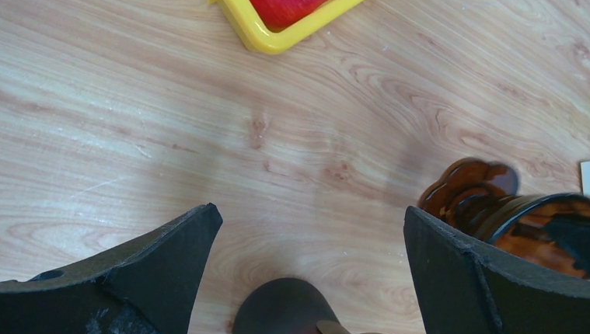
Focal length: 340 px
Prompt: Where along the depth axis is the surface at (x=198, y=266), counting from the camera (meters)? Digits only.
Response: 0.132

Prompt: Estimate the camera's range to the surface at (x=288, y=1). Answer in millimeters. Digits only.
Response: 238

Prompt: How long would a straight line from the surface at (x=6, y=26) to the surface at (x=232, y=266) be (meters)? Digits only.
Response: 0.232

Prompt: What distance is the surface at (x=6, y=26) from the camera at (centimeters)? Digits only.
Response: 23.1

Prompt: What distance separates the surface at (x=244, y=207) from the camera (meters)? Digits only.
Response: 0.290

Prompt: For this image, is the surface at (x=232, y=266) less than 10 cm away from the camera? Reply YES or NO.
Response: NO

